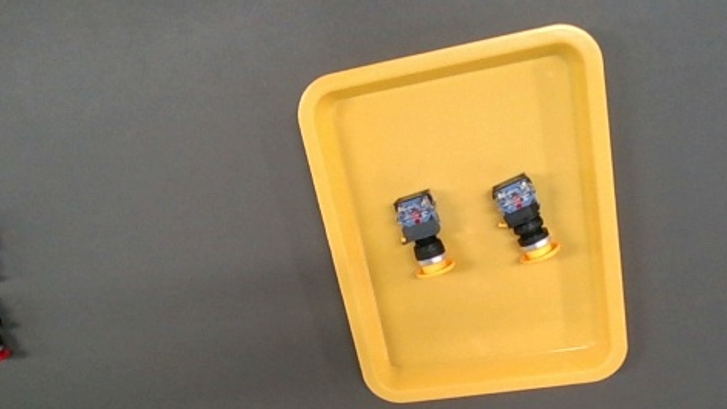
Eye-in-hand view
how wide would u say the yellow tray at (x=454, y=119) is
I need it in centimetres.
26.3
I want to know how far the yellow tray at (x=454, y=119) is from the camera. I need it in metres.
0.547
